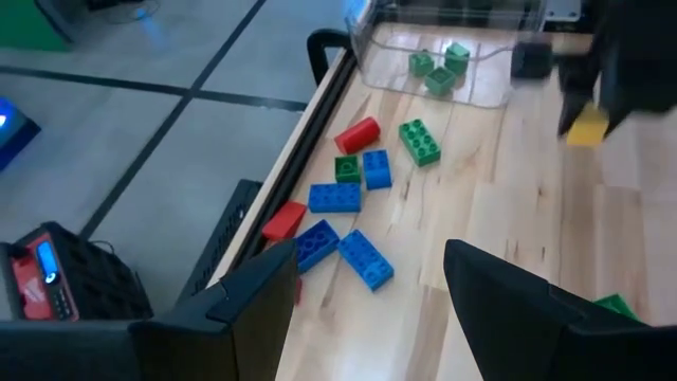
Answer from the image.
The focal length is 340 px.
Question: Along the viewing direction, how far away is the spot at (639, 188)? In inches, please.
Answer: roughly 15.1 in

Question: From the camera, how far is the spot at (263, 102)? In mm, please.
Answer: roughly 1896 mm

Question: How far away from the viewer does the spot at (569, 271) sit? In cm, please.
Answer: roughly 34.9 cm

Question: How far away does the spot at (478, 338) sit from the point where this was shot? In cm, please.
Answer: roughly 8.4 cm

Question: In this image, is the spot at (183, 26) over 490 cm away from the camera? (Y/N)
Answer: N

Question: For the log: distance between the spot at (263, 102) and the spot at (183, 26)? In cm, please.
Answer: roughly 118.9 cm

